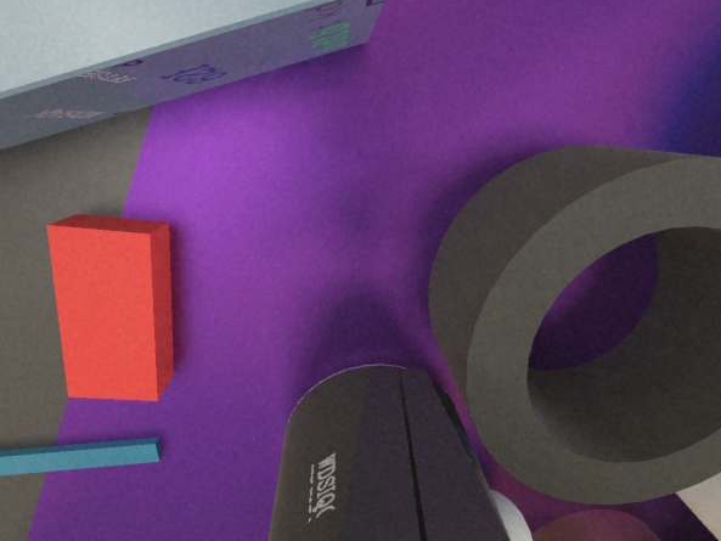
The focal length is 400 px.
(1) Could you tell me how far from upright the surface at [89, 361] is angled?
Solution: Roughly 90°
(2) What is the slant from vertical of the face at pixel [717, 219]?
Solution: Roughly 90°
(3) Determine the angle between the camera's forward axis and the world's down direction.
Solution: Roughly 21°
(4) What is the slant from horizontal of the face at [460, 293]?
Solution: Roughly 90°
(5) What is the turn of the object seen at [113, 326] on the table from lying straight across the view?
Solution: Roughly 84°
